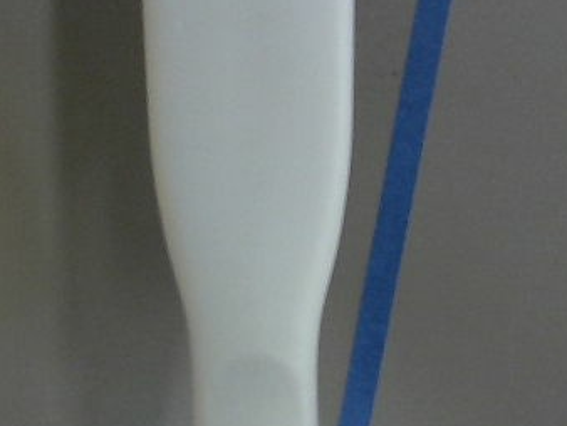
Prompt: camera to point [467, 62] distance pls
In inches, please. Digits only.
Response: 9.5

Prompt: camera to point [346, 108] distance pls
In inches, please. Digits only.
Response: 6.2

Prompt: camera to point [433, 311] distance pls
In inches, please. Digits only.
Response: 10.0

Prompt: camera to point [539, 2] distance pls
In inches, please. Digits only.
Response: 9.6

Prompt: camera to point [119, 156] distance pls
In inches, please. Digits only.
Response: 9.0

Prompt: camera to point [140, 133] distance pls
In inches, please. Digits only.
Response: 9.0

